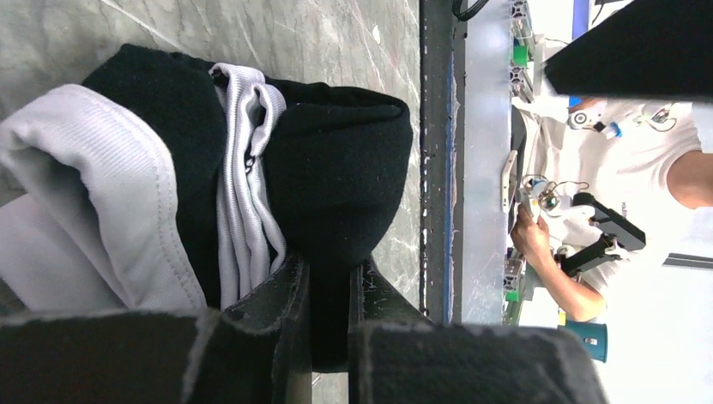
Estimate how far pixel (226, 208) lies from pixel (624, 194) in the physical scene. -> 118.1 centimeters.
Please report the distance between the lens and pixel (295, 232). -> 11.4 centimeters.
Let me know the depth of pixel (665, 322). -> 155.6 centimeters.
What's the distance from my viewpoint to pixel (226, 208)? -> 10.4 centimeters.
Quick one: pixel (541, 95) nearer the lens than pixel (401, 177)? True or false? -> False.
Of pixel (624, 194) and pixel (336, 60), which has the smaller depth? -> Pixel (336, 60).
